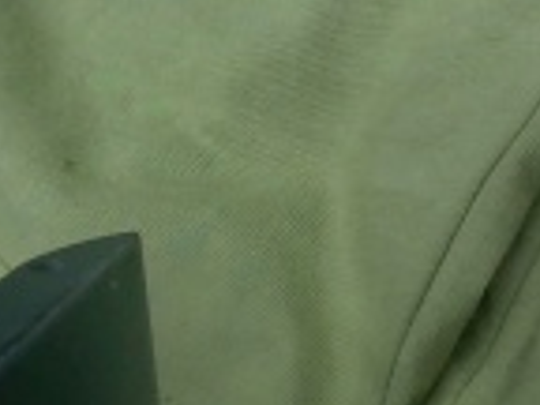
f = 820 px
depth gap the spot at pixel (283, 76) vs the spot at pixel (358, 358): 2.5 cm
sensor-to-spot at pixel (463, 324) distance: 11.1 cm
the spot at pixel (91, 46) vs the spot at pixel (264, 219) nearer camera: the spot at pixel (264, 219)
